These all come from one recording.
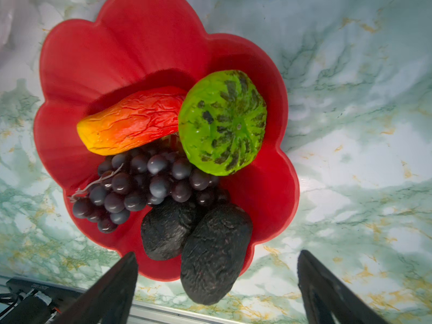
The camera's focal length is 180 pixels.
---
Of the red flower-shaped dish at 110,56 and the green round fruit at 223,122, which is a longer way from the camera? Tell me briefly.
The red flower-shaped dish, it's more distant.

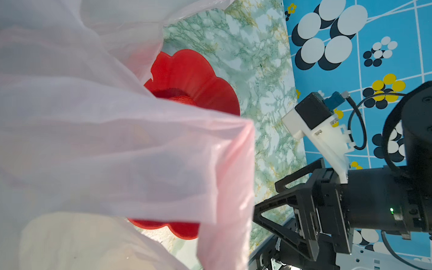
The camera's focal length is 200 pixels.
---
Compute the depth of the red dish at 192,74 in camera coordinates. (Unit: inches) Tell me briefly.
The camera is 13.0 inches from the red dish at 192,74.

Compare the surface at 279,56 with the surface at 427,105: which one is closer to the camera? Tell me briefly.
The surface at 427,105 is closer to the camera.

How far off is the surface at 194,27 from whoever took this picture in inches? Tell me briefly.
Its depth is about 15.8 inches.

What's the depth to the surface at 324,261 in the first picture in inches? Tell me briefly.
The camera is 8.3 inches from the surface at 324,261 in the first picture.

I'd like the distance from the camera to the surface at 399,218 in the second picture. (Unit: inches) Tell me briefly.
It's roughly 7.0 inches from the lens.

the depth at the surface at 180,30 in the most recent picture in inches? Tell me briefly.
Somewhere near 14.8 inches.

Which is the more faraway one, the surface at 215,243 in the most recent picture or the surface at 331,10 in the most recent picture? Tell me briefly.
The surface at 331,10 in the most recent picture is further.

